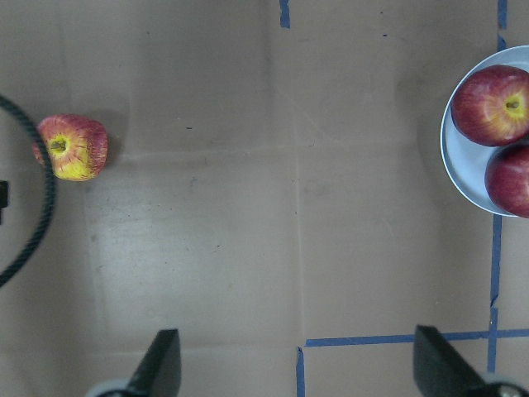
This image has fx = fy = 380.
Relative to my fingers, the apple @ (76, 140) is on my left.
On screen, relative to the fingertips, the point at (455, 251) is higher.
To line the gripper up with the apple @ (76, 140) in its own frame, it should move 0.202 m to the left and 0.094 m up.
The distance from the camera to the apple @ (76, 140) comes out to 0.381 m.
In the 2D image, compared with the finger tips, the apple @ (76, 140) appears higher.
